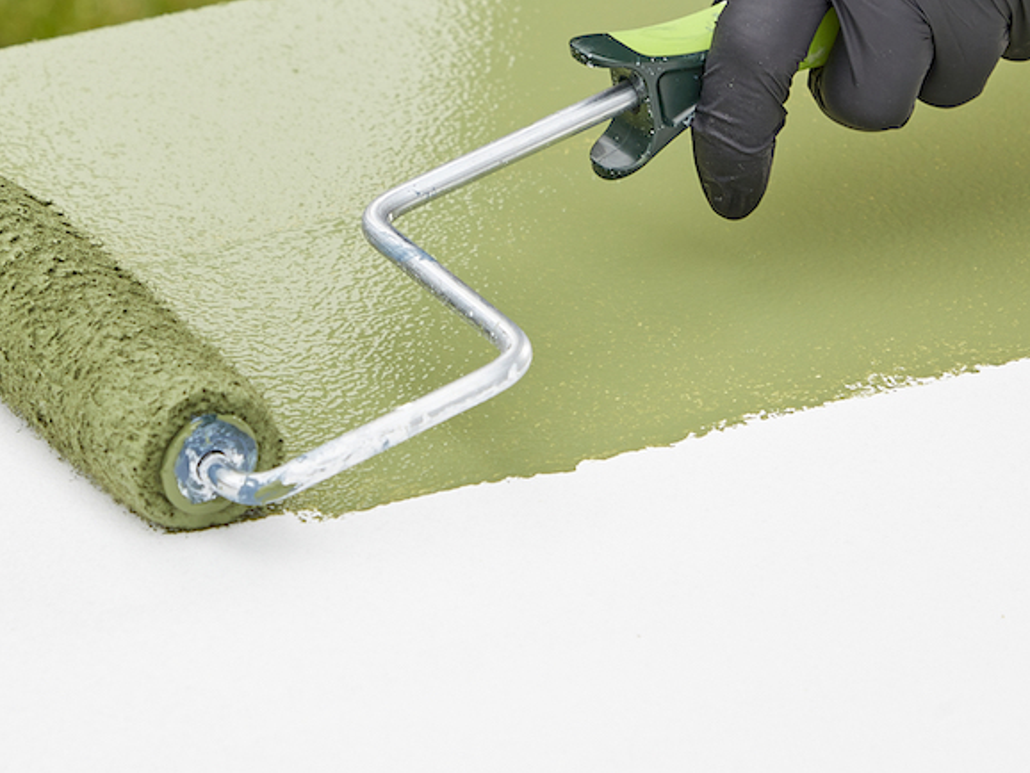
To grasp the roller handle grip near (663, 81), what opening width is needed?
2.5 cm
